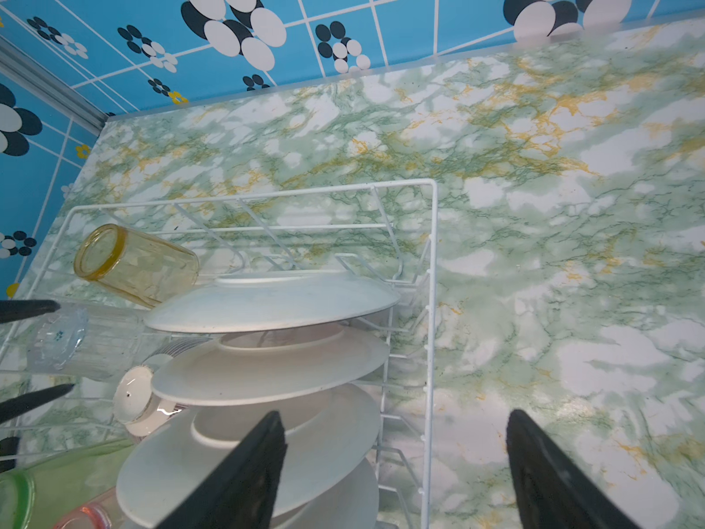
From where the picture was taken, point column 675, row 69 is about 29.1 cm away.
Looking through the camera, point column 244, row 258 is about 44.1 cm away.
Point column 603, row 321 appears at a camera distance of 24.4 cm.
Measured from the camera, point column 545, row 171 is 31.2 cm away.
Between point column 313, row 386 and point column 499, row 379, the nearer to the camera turns out to be point column 313, row 386.
The real-world distance between point column 244, row 258 and point column 499, row 379 is approximately 35.4 cm.
The camera depth at point column 645, row 79 is 30.2 cm.
